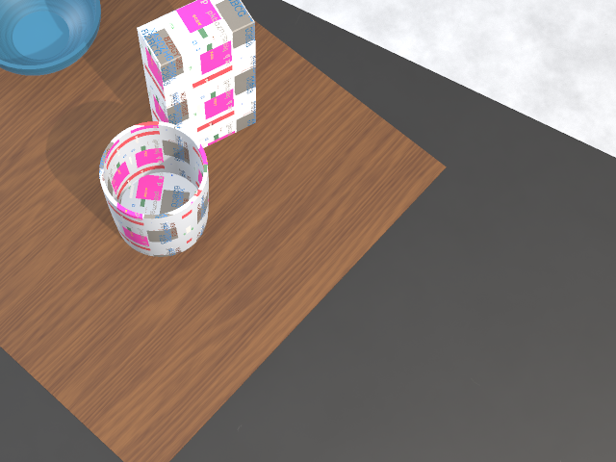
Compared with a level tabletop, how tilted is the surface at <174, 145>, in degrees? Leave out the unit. 88
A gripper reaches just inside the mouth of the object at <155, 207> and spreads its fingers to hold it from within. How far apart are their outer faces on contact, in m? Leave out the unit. 0.072
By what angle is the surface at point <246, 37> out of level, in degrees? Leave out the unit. 90
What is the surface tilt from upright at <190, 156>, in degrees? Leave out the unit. 2
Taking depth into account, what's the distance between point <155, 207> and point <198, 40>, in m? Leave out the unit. 0.156
